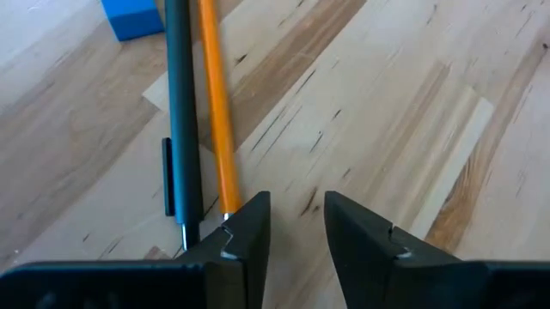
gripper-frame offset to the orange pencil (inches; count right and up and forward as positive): (-1.3, +1.0, +0.5)
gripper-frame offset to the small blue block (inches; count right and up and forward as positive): (-2.7, +2.8, +1.1)
